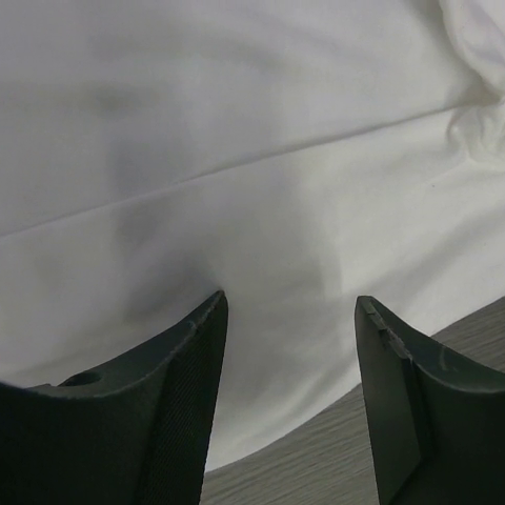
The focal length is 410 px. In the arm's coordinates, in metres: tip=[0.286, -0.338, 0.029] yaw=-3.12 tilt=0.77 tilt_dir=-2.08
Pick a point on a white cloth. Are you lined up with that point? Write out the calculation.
White cloth: pixel (298, 157)
Where the gripper would land if it went straight down: (280, 296)
Offset right in the picture ~ 0.007 m
Offset up in the picture ~ 0.052 m
Picture right, in the arm's axes = (cos(yaw), sin(yaw)) = (cos(-3.12), sin(-3.12)) = (-1.000, -0.022)
Picture up, in the arm's axes = (-sin(yaw), cos(yaw)) = (0.022, -1.000)
Move = offset right * picture right + offset up * picture up = 0.007 * (-1.000, -0.022) + 0.052 * (0.022, -1.000) = (-0.006, -0.052) m
Goal = tip + move = (0.286, -0.338) + (-0.006, -0.052) = (0.280, -0.390) m
Distance to move = sqrt((-0.006)**2 + (-0.052)**2) = 0.052 m
Lined up (within 0.02 m)? 0.052 >= 0.02, so no
